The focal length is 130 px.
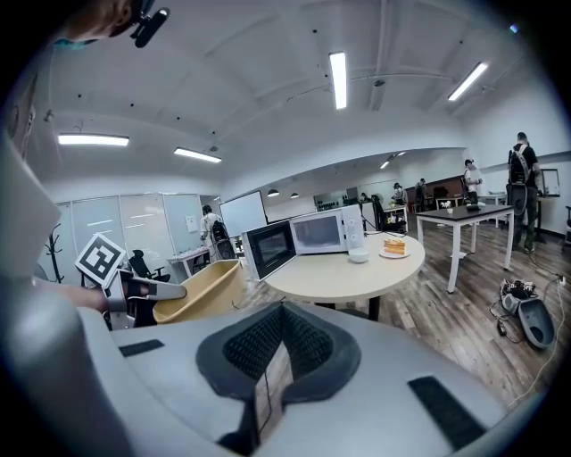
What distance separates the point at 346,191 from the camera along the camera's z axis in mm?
4230

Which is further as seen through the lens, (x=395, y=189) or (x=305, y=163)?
(x=395, y=189)

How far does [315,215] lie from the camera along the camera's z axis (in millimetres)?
751

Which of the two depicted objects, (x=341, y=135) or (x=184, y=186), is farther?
(x=184, y=186)

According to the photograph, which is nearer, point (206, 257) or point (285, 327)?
point (285, 327)

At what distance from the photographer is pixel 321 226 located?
76.4 centimetres

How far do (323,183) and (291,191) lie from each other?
117.2cm

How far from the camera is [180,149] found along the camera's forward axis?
1.91 m

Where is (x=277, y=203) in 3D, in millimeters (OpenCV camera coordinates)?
(-307, -1089, 5031)

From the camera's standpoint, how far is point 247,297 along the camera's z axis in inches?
72.35

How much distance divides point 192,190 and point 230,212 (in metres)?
1.55

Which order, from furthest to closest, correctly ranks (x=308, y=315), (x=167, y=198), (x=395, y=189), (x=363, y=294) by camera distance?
(x=395, y=189), (x=167, y=198), (x=363, y=294), (x=308, y=315)

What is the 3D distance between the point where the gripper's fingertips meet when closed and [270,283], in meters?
0.51

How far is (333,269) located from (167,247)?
3626 mm

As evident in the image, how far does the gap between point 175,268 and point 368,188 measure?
6021 millimetres

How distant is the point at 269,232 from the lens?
0.70m

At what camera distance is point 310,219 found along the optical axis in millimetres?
777

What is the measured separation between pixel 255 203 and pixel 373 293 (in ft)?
8.88

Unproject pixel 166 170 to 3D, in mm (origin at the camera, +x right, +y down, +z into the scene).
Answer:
(-3080, -1594, 2619)

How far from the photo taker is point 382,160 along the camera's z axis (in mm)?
3608

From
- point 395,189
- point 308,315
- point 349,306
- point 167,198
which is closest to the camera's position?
point 308,315

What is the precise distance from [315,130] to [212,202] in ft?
12.15

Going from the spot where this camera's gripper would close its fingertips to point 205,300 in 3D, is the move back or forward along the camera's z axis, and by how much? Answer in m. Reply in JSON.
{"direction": "forward", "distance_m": 0.063}

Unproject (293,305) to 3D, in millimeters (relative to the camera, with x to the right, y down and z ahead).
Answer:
(5, 56, 96)

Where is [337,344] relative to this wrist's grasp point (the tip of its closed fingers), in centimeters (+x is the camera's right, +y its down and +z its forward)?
(3.2, 0.1, -5.5)

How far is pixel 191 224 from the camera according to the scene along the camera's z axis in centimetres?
318.2

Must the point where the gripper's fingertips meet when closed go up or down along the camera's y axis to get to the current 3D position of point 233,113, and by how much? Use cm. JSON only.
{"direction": "up", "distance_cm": 271.5}
